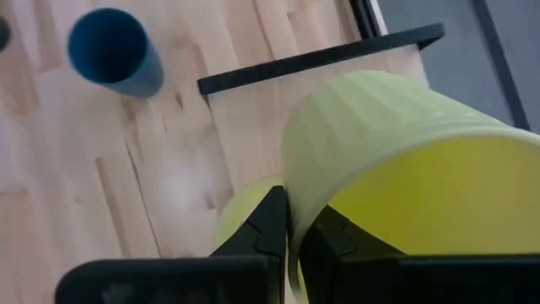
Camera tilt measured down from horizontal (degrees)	83°
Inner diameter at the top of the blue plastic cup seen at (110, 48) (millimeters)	73 mm
